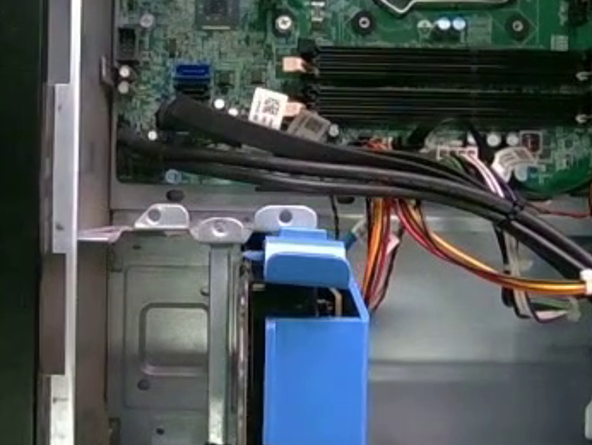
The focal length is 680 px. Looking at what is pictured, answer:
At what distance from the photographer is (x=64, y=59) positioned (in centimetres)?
17.2

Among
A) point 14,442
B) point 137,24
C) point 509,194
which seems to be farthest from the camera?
point 137,24

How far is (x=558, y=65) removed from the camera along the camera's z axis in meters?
0.328

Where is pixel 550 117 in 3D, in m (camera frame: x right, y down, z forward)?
(0.120, -0.050, 0.328)

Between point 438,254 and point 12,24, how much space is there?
0.171m

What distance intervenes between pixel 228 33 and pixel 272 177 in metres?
0.102

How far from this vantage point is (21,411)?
0.167 metres

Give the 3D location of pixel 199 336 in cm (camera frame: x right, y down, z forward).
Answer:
(-4.9, 5.7, 33.8)

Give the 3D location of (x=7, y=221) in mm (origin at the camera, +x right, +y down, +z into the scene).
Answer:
(-73, 0, 166)

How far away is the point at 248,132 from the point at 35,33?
0.104 meters

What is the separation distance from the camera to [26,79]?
6.52 inches

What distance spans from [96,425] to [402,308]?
0.519ft

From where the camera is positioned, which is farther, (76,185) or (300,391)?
(76,185)

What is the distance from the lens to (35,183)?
166 millimetres

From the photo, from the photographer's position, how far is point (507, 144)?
1.059 feet

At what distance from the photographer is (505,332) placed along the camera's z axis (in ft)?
1.149

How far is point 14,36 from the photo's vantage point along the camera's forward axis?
165mm

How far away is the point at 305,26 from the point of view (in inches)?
12.82

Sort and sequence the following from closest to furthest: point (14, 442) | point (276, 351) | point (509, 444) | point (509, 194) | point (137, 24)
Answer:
1. point (276, 351)
2. point (14, 442)
3. point (509, 194)
4. point (137, 24)
5. point (509, 444)

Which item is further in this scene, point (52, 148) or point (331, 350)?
point (52, 148)

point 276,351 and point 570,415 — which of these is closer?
point 276,351

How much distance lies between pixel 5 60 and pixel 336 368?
11.1 cm

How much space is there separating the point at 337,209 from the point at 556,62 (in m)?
0.136
